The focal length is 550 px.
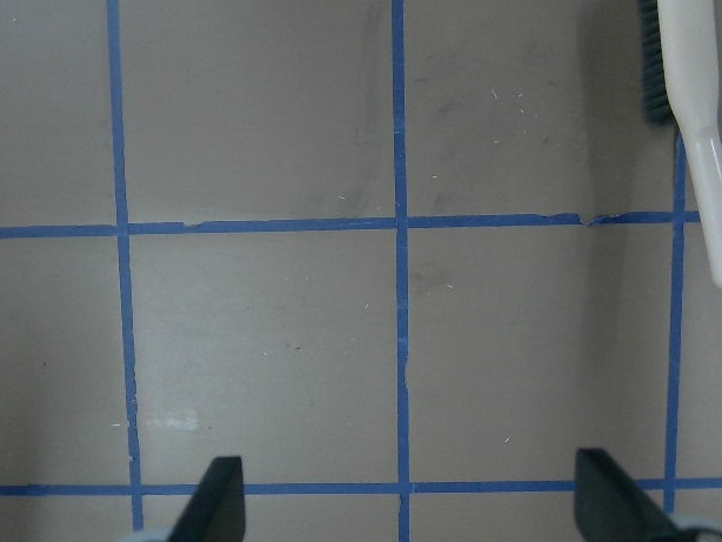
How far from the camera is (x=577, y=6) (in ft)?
1.470

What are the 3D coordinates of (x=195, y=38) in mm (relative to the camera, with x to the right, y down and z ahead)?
(-139, -197, 460)

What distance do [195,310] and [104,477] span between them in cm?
18.0

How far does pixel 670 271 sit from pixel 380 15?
12.95 inches

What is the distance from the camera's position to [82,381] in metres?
0.493

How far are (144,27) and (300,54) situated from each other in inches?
5.29

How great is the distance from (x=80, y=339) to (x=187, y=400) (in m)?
0.110

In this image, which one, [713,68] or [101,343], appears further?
[101,343]

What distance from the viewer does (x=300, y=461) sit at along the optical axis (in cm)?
49.4

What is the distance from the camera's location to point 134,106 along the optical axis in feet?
1.532

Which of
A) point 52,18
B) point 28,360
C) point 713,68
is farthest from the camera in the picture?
point 28,360

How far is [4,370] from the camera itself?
0.494 metres

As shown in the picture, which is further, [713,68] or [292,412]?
[292,412]

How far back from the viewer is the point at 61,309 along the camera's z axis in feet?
1.598

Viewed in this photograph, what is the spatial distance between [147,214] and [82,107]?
0.106 meters

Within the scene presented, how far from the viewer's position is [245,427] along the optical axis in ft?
1.617

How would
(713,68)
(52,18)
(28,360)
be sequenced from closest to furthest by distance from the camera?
1. (713,68)
2. (52,18)
3. (28,360)

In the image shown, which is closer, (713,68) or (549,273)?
(713,68)

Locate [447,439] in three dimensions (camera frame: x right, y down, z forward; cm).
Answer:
(7.7, 15.0, 48.8)

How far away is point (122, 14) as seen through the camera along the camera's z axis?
0.460 meters

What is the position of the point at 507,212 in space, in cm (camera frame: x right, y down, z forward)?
(12.5, -5.0, 46.7)

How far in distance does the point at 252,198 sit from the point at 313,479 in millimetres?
258

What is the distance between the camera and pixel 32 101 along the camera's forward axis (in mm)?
469
